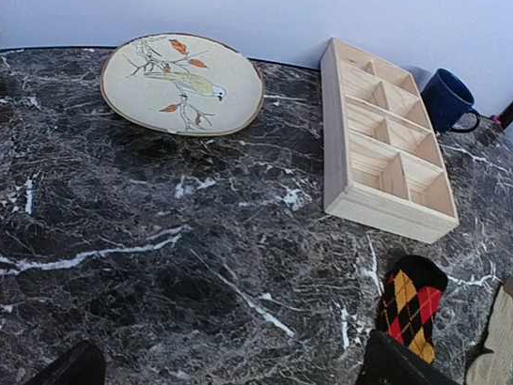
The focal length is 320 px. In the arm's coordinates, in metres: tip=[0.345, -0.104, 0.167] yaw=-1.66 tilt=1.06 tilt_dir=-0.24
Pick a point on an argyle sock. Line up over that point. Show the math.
Argyle sock: at (416, 284)
Where the gripper would land: (184, 376)
Offset right in the picture ~ 0.244 m
Offset up in the picture ~ 0.078 m
Picture right, in the arm's axes = (cos(yaw), sin(yaw)) = (cos(-1.66), sin(-1.66)) = (-0.089, -0.996)
Picture up, in the arm's axes = (-sin(yaw), cos(yaw)) = (0.996, -0.089)
Move = offset right * picture right + offset up * picture up = 0.244 * (-0.089, -0.996) + 0.078 * (0.996, -0.089) = (0.056, -0.250) m
Target = tip + move = (0.345, -0.104) + (0.056, -0.250) = (0.401, -0.354) m
Distance to move = sqrt(0.056**2 + (-0.250)**2) = 0.256 m
Lined up before moving (within 0.02 m)? 0.256 >= 0.02, so no
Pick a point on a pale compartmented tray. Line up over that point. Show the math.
Pale compartmented tray: at (387, 180)
Where the gripper would land: (184, 376)
Offset right in the picture ~ 0.226 m
Offset up in the picture ~ 0.202 m
Picture right, in the arm's axes = (cos(yaw), sin(yaw)) = (cos(-1.66), sin(-1.66)) = (-0.089, -0.996)
Picture up, in the arm's axes = (-sin(yaw), cos(yaw)) = (0.996, -0.089)
Move = offset right * picture right + offset up * picture up = 0.226 * (-0.089, -0.996) + 0.202 * (0.996, -0.089) = (0.181, -0.243) m
Target = tip + move = (0.345, -0.104) + (0.181, -0.243) = (0.526, -0.347) m
Distance to move = sqrt(0.181**2 + (-0.243)**2) = 0.303 m
Lined up before moving (within 0.02 m)? 0.303 >= 0.02, so no
